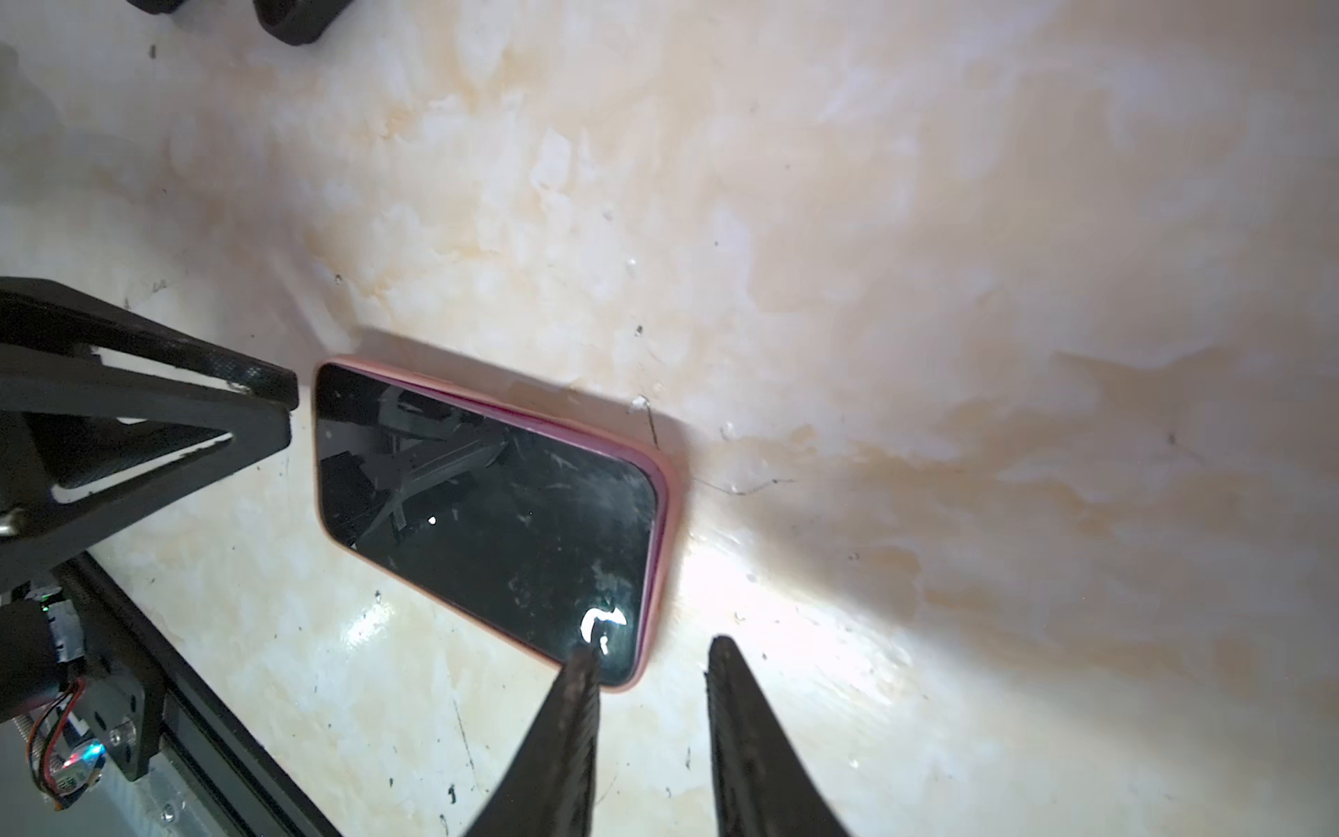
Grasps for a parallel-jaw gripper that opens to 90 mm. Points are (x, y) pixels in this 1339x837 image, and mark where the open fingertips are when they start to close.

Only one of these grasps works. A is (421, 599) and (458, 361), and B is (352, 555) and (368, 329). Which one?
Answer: A

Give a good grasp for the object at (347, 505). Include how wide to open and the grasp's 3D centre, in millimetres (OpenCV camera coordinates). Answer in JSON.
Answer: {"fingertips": [[456, 621], [491, 370]], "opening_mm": 90, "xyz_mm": [-63, 35, 168]}

